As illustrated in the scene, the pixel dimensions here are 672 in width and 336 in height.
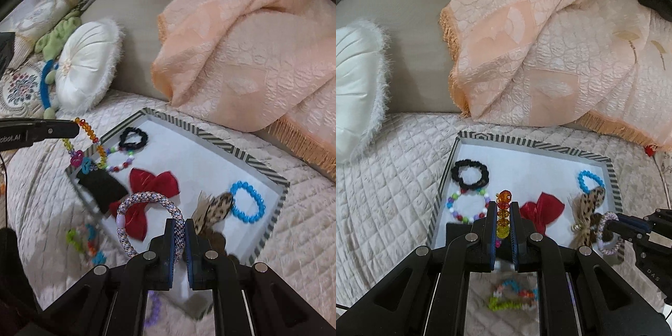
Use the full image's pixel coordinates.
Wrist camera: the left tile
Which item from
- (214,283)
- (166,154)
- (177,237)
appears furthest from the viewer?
(166,154)

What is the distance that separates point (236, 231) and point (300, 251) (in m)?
0.118

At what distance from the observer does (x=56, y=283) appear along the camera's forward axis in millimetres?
164

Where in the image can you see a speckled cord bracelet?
(148, 198)

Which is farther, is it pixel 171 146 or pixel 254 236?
pixel 171 146

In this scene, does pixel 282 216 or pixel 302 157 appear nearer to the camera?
pixel 282 216

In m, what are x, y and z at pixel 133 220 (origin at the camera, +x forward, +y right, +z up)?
(0.210, -0.048, -0.073)

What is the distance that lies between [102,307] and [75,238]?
0.733 ft

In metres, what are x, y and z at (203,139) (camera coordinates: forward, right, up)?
(0.285, 0.064, 0.053)

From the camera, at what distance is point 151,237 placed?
20.7 centimetres

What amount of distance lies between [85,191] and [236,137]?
320mm

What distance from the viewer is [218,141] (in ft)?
0.854

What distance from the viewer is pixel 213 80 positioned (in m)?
0.296

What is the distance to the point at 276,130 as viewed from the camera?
24.8 cm

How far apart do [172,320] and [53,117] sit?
2.410ft

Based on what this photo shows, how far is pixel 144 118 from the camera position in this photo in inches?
14.28

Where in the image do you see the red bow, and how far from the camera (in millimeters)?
(160, 182), 230 millimeters

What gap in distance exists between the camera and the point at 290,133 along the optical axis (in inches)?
8.86

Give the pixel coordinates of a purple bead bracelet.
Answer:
(154, 310)

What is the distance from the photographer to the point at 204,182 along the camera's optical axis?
0.817 feet
